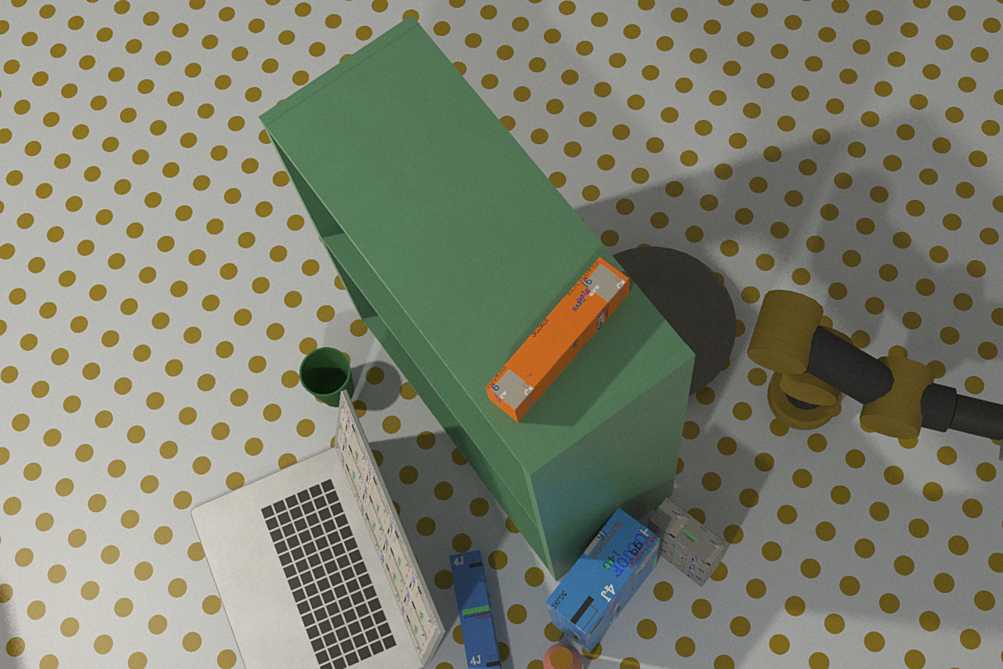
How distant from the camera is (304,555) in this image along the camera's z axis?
2021 millimetres

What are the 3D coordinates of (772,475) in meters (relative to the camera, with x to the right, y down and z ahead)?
(0.391, 0.203, 2.019)

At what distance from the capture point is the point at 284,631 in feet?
6.52

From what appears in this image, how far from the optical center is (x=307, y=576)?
6.594ft

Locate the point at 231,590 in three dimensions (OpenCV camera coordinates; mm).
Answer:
(-389, 369, 2013)

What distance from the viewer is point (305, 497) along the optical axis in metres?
2.05

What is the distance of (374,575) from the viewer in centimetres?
200.4

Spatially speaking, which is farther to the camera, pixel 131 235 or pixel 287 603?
pixel 131 235

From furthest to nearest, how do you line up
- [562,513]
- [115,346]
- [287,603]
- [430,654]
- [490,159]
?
[115,346], [287,603], [430,654], [562,513], [490,159]

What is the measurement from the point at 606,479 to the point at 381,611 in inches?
19.86

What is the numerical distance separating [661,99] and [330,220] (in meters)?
0.68

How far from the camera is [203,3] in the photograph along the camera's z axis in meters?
2.36

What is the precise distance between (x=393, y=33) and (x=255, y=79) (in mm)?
791

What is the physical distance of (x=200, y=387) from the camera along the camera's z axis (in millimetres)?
2133

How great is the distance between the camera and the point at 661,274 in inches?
83.70

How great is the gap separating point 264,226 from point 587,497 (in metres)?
0.82

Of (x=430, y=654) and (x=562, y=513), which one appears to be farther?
(x=430, y=654)
